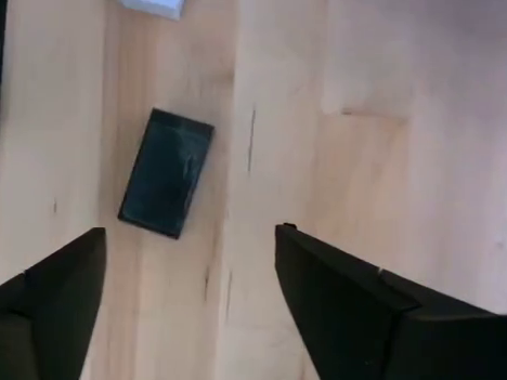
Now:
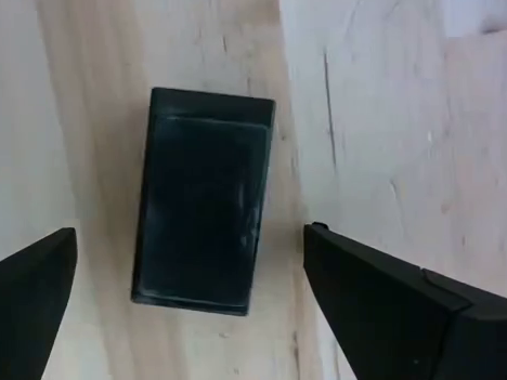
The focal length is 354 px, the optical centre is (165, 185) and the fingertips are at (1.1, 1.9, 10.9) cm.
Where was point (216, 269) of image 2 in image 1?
[165, 207]
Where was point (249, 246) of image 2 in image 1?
[185, 198]
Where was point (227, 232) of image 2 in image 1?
[175, 188]
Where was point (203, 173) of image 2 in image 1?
[169, 156]
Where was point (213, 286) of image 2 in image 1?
[162, 216]
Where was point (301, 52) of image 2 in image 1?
[242, 105]
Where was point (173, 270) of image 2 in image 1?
[142, 203]
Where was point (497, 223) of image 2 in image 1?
[334, 220]
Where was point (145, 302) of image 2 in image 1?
[124, 220]
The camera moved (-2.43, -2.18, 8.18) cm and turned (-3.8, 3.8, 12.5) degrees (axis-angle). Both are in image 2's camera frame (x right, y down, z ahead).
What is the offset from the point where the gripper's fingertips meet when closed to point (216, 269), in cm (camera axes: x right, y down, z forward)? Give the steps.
Match in image 1: (165, 207)
Lens distortion: small
With the camera's turn undone = (165, 207) rotated by (3.8, -3.8, -12.5) degrees = (144, 186)
Disparity in y = 186 - 269 = -83 px
Pixels from centre = 186 - 185 = 1 px
Depth = (focal length × move down - pixels from centre × move ahead) / disparity = (354 × (-2.18) - 1 × 8.18) / (-83) = (-771.72 - 8.18) / (-83) = -779.9 / (-83) = 9.4 cm
Right of the camera = (x - centre x) × depth / focal length = (216 - 165) × 9.4 / 354 = 1.4 cm
Down from the camera = (y - centre y) × depth / focal length = (269 - 185) × 9.4 / 354 = 2.2 cm
Offset = (right, down, depth) - fingertips = (1.4, 2.2, 9.4) - (1.1, 1.9, 10.9) = (0.3, 0.3, -1.5) cm
Between the fingers? yes
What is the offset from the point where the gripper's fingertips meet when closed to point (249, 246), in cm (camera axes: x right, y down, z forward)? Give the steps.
Match in image 1: (185, 198)
Lens distortion: small
With the camera's turn undone = (185, 198) rotated by (3.8, -3.8, -12.5) degrees = (161, 173)
Disparity in x = 161 - 249 = -88 px
Pixels from centre = 161 - 165 = -4 px
Depth = (focal length × move right - pixels from centre × move ahead) / disparity = (354 × (-2.43) - (-4) × 8.18) / (-88) = (-860.22 - (-32.72)) / (-88) = -827.5 / (-88) = 9.4 cm
Right of the camera = (x - centre x) × depth / focal length = (249 - 165) × 9.4 / 354 = 2.2 cm
Down from the camera = (y - centre y) × depth / focal length = (246 - 185) × 9.4 / 354 = 1.6 cm
Offset = (right, down, depth) - fingertips = (2.2, 1.6, 9.4) - (1.1, 1.9, 10.9) = (1.1, -0.3, -1.5) cm
Between the fingers? yes
